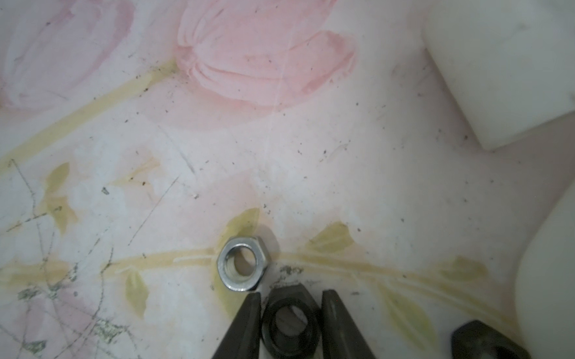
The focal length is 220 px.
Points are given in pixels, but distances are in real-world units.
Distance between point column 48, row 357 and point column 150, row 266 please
about 62 millimetres
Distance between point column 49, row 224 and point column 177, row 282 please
about 82 millimetres
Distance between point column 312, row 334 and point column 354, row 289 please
about 25 millimetres
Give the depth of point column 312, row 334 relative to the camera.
about 88 millimetres
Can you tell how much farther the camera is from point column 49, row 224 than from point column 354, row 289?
about 24 millimetres
